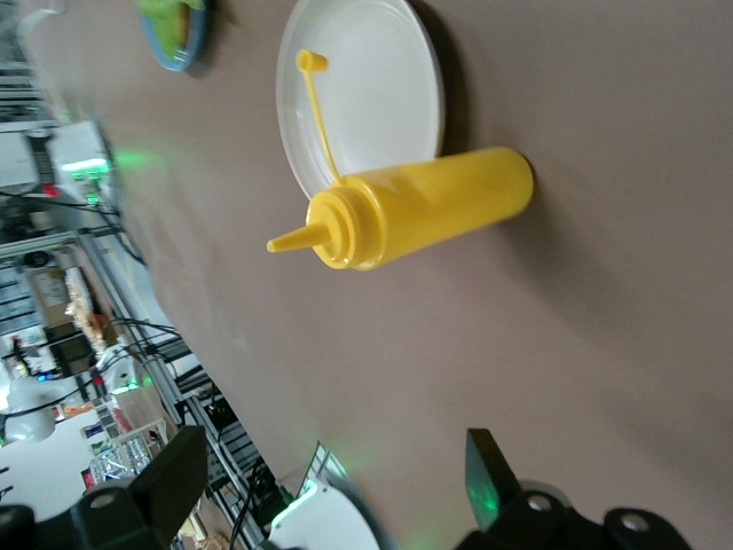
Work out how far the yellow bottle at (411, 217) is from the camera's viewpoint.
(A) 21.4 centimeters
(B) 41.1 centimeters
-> A
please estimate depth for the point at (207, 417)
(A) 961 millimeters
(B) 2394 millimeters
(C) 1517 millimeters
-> C
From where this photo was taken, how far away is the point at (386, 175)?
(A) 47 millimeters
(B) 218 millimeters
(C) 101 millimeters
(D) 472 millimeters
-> B
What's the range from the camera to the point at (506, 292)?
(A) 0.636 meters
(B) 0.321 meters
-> B
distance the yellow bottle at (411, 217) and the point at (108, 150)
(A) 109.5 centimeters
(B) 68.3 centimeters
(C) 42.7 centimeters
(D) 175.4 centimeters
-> A
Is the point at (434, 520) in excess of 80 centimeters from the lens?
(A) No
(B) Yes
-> A
